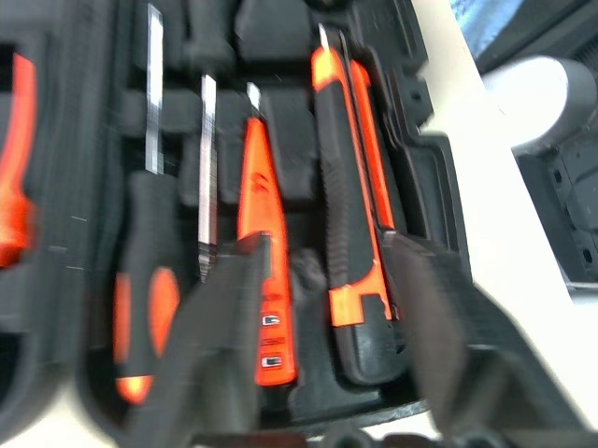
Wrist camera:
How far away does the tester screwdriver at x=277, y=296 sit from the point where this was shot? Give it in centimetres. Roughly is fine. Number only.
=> 13
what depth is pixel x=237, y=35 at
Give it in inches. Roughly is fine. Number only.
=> 7
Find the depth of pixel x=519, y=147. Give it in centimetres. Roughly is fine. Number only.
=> 35
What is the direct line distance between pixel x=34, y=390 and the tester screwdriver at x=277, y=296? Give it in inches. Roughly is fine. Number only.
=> 3
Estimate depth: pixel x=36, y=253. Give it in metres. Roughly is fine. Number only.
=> 0.13
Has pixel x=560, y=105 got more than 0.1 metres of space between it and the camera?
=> yes
